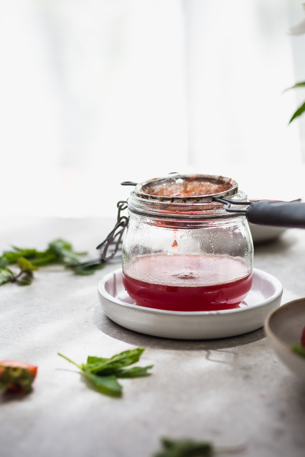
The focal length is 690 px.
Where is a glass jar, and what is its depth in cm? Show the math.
Position in the image: (186, 252)
Edges: (125, 236), (251, 271)
Apparent span = √((251 - 125)² + (271 - 236)²) = 131 px
True span ≈ 10.8 cm
Distance from the camera = focal length × true span / apparent span = 690 × 10.8 / 131 = 56.9 cm
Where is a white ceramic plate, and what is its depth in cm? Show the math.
Position in the image: (190, 320)
Edges: (105, 311), (280, 303)
Apparent span = √((280 - 105)² + (311 - 303)²) = 175 px
True span ≈ 13.9 cm
Distance from the camera = focal length × true span / apparent span = 690 × 13.9 / 175 = 54.8 cm
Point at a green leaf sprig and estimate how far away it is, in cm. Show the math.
Position in the image: (111, 370)
Edges: (82, 374), (152, 365)
Apparent span = √((152 - 82)² + (374 - 365)²) = 71 px
True span ≈ 5.1 cm
Distance from the camera = focal length × true span / apparent span = 690 × 5.1 / 71 = 49.6 cm
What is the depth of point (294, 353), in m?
0.443
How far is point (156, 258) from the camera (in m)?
0.572
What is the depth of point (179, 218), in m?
0.546
